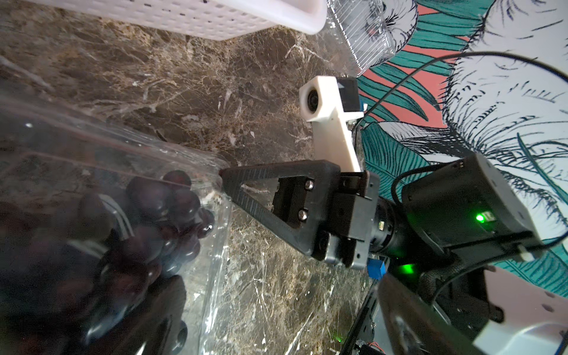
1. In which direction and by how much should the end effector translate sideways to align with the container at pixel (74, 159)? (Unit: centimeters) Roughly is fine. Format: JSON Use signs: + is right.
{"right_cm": -13}
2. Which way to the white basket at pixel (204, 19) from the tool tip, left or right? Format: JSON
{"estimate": "left"}
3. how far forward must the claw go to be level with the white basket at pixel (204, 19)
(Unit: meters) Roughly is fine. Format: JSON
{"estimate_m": 0.12}
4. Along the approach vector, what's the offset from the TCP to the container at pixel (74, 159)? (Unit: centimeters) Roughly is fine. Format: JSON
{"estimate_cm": 6}
